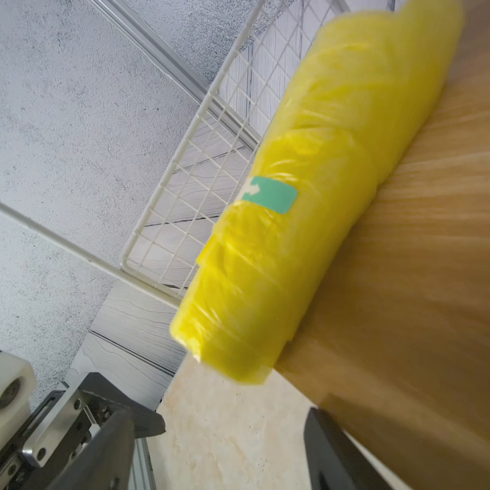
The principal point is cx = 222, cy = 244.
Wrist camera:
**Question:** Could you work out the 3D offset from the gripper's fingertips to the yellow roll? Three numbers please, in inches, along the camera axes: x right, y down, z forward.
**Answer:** 1.9, -4.0, 0.0

